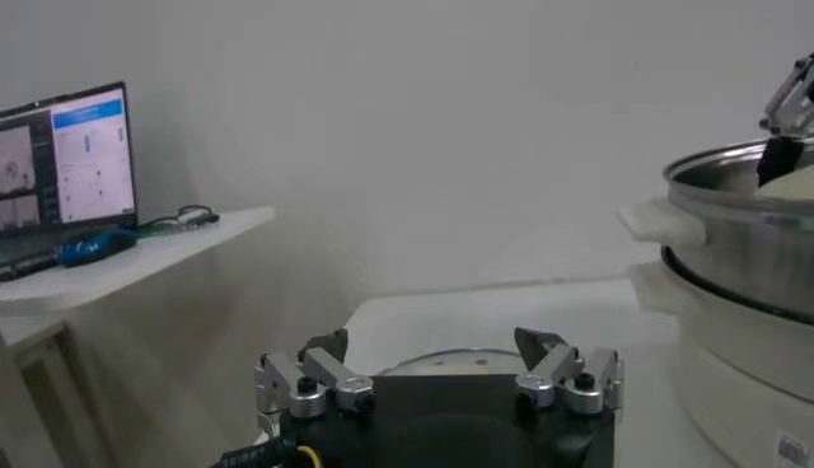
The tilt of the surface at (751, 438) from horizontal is 89°.
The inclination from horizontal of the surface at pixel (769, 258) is 86°.
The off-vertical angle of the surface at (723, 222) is 4°.
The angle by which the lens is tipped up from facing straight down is 75°.
